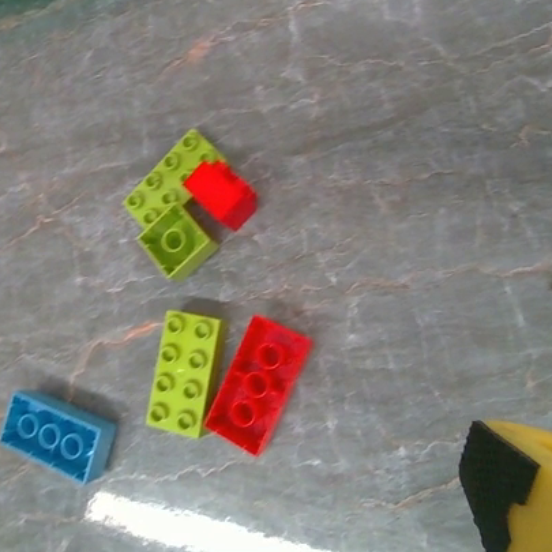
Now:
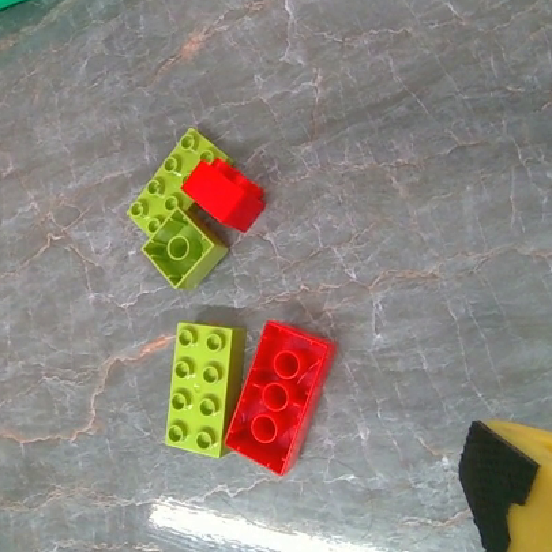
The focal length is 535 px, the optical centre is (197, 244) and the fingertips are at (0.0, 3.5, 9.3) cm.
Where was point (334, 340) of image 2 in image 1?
[311, 337]
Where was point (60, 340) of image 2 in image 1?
[43, 319]
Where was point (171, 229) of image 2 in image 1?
[166, 222]
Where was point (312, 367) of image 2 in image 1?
[291, 360]
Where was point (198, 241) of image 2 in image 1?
[191, 236]
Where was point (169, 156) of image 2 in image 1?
[169, 153]
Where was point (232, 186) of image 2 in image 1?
[230, 187]
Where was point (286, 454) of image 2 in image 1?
[262, 437]
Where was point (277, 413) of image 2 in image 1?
[256, 400]
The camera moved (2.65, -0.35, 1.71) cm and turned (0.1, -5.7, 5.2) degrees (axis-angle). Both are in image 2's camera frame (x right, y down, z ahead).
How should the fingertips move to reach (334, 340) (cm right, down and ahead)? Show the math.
Same point in image 1: (311, 337)
Lens distortion: small
Without the rotation = (311, 337) rotated by (-0.1, 5.7, -5.2) degrees = (376, 327)
Shift in x = 376 − 334 = 42 px
Pixels from centre = 376 − 197 = 179 px
Depth = (focal length × move right − pixels from centre × move ahead) ÷ shift = (535 × 2.65 − 179 × 1.71) ÷ 42 = (1417.75 − 306.09) ÷ 42 = 1111.66 ÷ 42 = 26.5 cm
Right of the camera = (x − centre x) × depth ÷ focal length = (334 − 197) × 26.5 ÷ 535 = 6.8 cm
Down from the camera = (y − centre y) × depth ÷ focal length = (340 − 244) × 26.5 ÷ 535 = 4.8 cm
From the fingertips = (right, down, depth) − fingertips = (6.8, 4.8, 26.5) − (0.0, 3.5, 9.3) = (6.8, 1.3, 17.2) cm
Would the fingertips close on that exact spot? no
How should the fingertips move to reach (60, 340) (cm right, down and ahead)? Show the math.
Same point in image 1: (43, 319)
Lens distortion: small
Without the rotation = (43, 319) rotated by (-0.1, 5.7, -5.2) degrees = (106, 329)
Shift in x = 106 − 60 = 46 px
Pixels from centre = 106 − 197 = -91 px
Depth = (focal length × move right − pixels from centre × move ahead) ÷ shift = (535 × 2.65 − (-91) × 1.71) ÷ 46 = (1417.75 − (-155.61)) ÷ 46 = 1573.36 ÷ 46 = 34.2 cm
Right of the camera = (x − centre x) × depth ÷ focal length = (60 − 197) × 34.2 ÷ 535 = -8.8 cm
Down from the camera = (y − centre y) × depth ÷ focal length = (340 − 244) × 34.2 ÷ 535 = 6.1 cm
From the fingertips = (right, down, depth) − fingertips = (-8.8, 6.1, 34.2) − (0.0, 3.5, 9.3) = (-8.8, 2.6, 24.9) cm
Would the fingertips close on that exact spot? no
